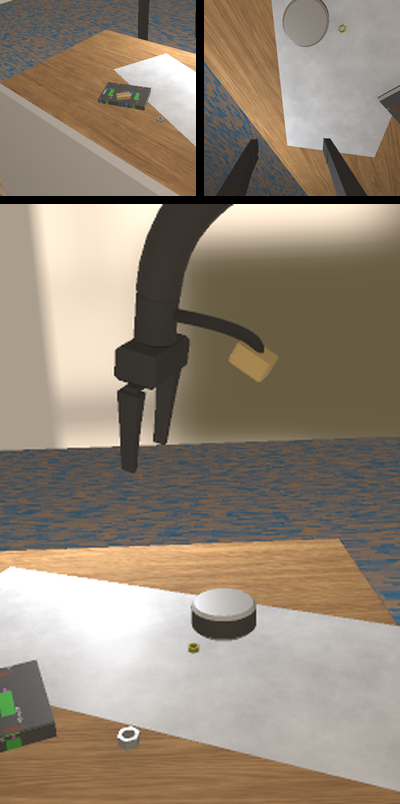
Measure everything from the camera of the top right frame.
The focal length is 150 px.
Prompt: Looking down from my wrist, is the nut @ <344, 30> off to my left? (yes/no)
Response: No.

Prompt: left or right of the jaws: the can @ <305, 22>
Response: Right.

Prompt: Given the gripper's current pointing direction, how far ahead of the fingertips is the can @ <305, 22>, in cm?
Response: Roughly 15.5 cm.

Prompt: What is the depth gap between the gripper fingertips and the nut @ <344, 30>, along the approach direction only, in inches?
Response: Roughly 6.8 in.

